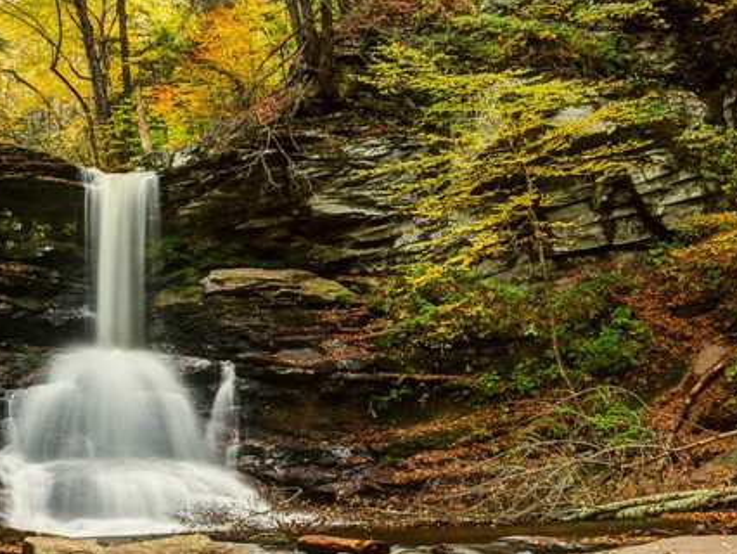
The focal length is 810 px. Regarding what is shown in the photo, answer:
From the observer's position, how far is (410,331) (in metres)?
16.3

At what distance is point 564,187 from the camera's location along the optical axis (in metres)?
17.4

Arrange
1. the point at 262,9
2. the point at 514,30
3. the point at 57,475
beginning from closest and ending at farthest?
the point at 57,475
the point at 514,30
the point at 262,9

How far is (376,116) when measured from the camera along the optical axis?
18.6m

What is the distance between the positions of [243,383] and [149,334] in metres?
3.19

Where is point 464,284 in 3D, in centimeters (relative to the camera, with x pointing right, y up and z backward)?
(198, -19, -1679)

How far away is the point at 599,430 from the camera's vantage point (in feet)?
40.8

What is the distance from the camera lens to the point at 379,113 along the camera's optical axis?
61.2 feet

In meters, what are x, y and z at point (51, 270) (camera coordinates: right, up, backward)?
(-7.03, 0.09, -18.33)

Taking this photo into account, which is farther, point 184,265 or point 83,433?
point 184,265

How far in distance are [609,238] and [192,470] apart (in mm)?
9658

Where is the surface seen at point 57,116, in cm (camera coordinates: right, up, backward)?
(-1198, 607, -3261)

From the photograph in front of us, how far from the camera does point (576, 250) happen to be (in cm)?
1721

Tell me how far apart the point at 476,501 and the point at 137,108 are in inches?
655

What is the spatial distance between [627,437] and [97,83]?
1908cm

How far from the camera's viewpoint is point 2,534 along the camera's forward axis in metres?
10.7

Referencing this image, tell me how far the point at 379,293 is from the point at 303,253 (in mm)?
2276

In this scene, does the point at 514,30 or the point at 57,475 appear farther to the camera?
the point at 514,30

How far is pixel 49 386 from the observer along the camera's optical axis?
51.3ft

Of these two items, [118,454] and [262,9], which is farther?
[262,9]

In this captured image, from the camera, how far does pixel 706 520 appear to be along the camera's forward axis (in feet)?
29.4

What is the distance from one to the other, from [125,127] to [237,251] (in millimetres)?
8768

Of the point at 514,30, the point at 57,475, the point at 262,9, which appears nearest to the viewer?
the point at 57,475
